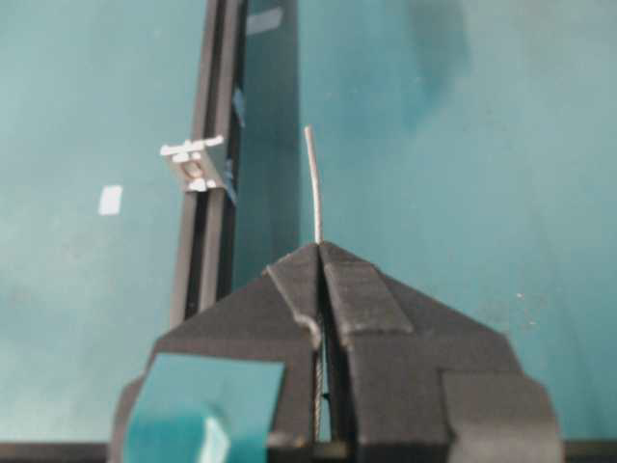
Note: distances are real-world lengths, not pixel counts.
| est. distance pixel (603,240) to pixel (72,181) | 11 inches |
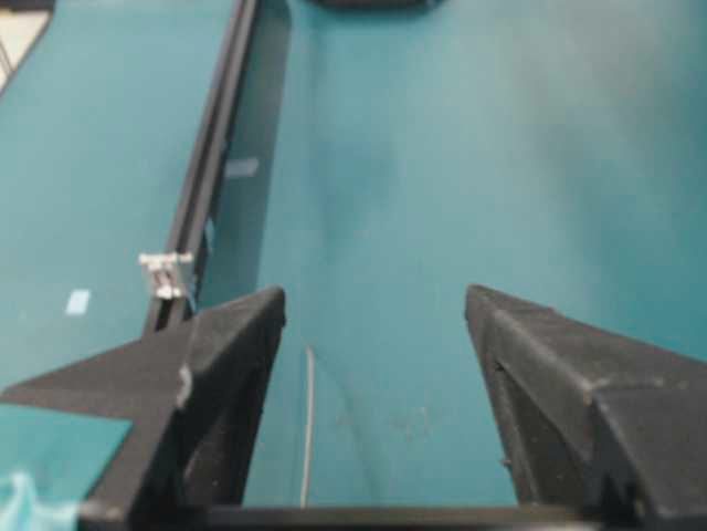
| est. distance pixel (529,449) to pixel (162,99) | 21 inches |
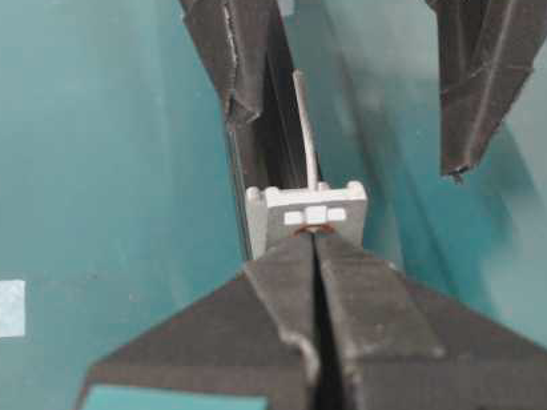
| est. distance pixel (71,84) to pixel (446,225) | 5 inches |
